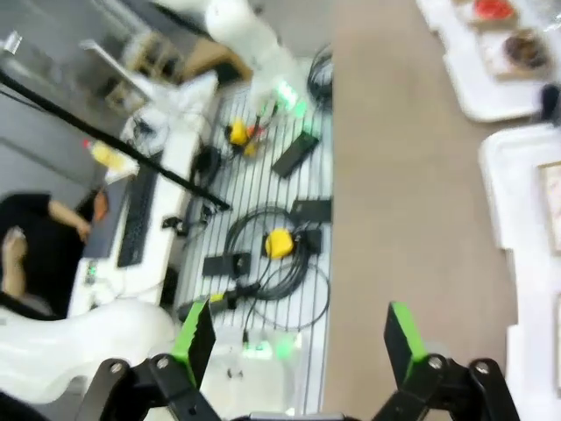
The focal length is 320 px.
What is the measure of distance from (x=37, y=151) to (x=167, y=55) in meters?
1.49

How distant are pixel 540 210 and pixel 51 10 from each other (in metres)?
3.52

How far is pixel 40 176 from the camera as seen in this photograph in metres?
2.10

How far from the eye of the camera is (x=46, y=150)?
2.14 meters

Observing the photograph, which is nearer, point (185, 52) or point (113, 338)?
point (113, 338)

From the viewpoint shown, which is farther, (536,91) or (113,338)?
(536,91)

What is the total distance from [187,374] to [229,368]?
0.45m

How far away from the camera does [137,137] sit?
1204 millimetres

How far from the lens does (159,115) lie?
1.17 metres

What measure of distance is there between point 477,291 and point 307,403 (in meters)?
0.40

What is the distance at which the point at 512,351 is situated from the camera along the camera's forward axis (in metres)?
0.29

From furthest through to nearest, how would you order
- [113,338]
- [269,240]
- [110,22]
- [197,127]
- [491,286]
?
[110,22], [197,127], [269,240], [491,286], [113,338]

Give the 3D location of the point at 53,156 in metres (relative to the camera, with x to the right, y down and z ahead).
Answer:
(-1.955, -0.531, 2.208)

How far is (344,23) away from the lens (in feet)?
2.39

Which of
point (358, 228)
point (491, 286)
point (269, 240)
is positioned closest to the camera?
point (491, 286)

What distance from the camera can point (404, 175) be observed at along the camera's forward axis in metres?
0.49

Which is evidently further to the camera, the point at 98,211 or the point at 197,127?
the point at 98,211

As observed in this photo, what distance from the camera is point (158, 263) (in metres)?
0.83

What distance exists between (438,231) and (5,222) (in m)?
1.39

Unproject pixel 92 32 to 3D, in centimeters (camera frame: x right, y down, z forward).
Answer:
(-186.4, -183.4, 235.5)

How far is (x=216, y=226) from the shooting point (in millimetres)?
870

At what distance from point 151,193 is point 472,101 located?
0.92 metres

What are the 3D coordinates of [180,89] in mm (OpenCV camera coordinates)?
(-415, -524, 1185)
